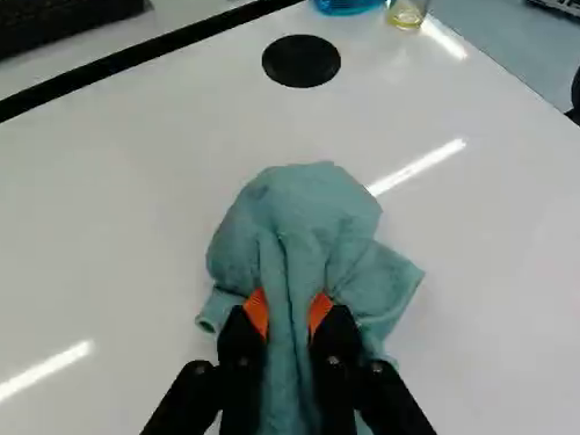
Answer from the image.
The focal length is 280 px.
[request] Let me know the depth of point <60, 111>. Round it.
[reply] roughly 0.30 metres
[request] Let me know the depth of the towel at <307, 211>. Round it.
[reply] roughly 0.16 metres
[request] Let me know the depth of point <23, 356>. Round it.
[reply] roughly 0.19 metres
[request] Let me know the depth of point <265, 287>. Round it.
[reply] roughly 0.14 metres
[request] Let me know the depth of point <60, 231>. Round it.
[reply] roughly 0.23 metres
